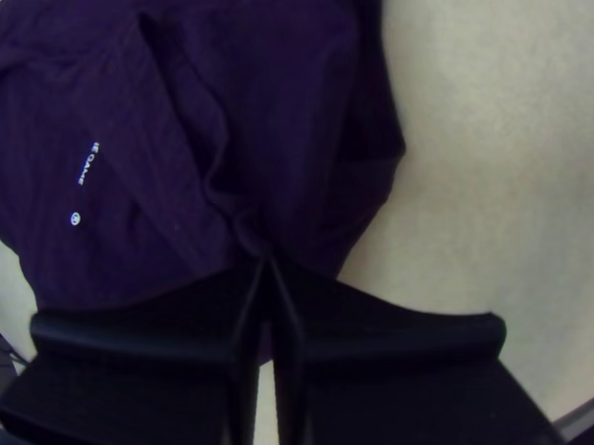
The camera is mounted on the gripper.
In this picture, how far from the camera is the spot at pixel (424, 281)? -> 6.9 in from the camera.
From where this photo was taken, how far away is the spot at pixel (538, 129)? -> About 5.6 in.
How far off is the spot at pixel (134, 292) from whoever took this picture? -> It's roughly 8.0 in from the lens.
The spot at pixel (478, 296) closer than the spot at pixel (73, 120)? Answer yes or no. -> yes
